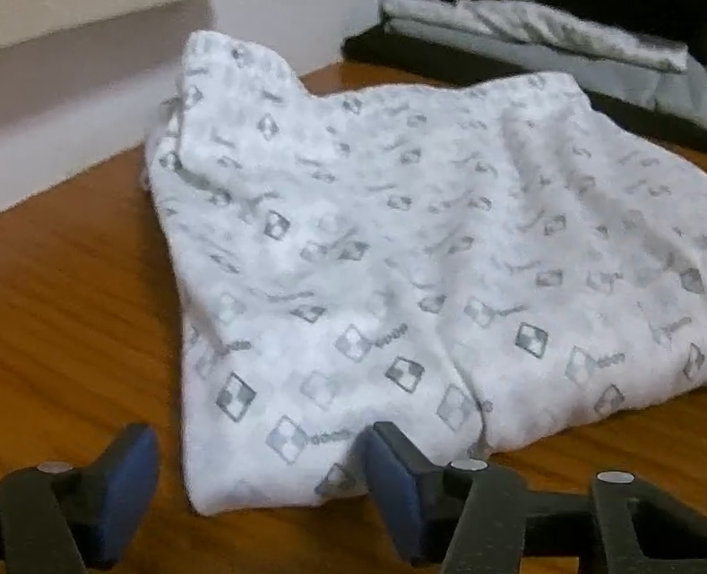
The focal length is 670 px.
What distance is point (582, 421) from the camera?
18.9cm

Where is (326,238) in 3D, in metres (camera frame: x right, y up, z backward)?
(-0.009, 0.016, -0.218)

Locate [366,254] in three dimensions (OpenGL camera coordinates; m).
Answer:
(0.004, 0.010, -0.210)

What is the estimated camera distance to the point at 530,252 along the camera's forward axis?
0.708ft

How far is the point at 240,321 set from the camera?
16.4cm

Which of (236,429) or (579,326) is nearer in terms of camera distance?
(236,429)

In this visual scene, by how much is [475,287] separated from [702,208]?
0.116 metres

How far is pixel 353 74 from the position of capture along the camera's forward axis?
51.2cm

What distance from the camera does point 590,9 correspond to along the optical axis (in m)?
0.516

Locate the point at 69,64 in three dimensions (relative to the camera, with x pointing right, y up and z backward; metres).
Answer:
(-0.135, 0.109, -0.290)

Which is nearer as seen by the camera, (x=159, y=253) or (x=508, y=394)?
(x=508, y=394)

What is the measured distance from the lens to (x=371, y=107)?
32.5 cm

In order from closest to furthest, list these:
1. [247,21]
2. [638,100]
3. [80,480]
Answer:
1. [80,480]
2. [247,21]
3. [638,100]

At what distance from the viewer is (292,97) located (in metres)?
0.290

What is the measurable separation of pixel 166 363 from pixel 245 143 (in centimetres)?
10.4

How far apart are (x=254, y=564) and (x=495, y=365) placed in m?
0.080

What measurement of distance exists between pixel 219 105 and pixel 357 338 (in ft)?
0.467

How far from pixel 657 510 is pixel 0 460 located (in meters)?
0.164

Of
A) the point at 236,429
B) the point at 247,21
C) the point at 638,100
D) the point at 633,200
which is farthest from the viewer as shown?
the point at 638,100

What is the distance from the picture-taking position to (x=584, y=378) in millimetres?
180

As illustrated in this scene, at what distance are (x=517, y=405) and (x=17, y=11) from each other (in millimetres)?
220

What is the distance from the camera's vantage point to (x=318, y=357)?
0.535 feet
